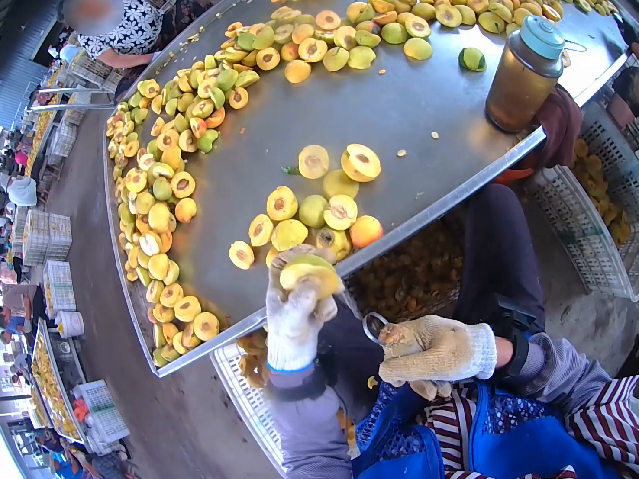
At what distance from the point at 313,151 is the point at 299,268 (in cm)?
28.4

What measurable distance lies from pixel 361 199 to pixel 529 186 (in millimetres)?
665

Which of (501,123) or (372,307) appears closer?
(501,123)

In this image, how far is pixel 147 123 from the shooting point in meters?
0.787

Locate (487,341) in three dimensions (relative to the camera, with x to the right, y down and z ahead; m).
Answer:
(0.161, 0.098, 0.203)

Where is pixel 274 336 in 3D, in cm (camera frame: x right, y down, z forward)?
(-5.1, 10.9, 28.0)

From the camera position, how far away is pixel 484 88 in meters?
0.409

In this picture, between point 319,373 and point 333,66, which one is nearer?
point 319,373

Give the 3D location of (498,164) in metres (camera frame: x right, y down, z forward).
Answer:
(0.294, -0.123, 0.351)

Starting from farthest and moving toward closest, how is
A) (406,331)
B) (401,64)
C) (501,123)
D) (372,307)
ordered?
(372,307)
(401,64)
(501,123)
(406,331)

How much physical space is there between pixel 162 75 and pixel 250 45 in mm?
572

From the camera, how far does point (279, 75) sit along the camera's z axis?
0.574 metres

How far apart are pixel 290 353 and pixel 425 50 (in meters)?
0.622

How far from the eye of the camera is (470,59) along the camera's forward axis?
1.302 feet

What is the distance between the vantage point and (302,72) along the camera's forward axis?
525 mm

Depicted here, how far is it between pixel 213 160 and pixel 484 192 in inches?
23.86

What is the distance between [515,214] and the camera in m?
0.336

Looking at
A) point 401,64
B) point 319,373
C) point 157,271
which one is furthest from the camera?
point 157,271

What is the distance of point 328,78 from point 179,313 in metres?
0.634

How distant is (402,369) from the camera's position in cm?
21.2

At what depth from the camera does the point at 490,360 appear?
192 mm

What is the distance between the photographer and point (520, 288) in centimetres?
32.2
